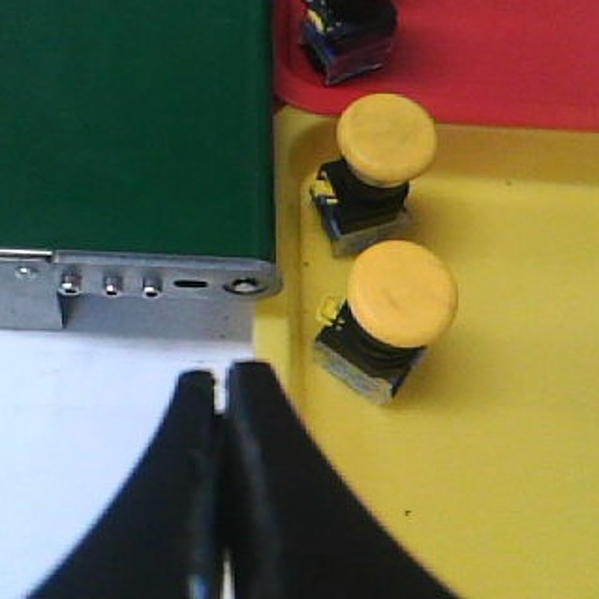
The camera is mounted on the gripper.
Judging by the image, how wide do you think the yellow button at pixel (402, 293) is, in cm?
3.7 cm
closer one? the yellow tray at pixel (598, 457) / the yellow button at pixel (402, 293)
the yellow button
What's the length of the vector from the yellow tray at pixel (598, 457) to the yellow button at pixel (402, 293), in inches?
4.9 in
